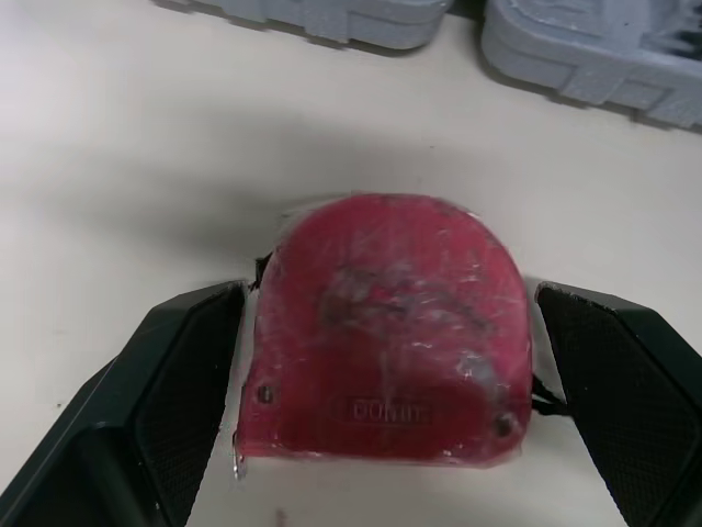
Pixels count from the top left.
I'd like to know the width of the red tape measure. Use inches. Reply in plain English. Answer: The real width of the red tape measure is roughly 2.1 inches.
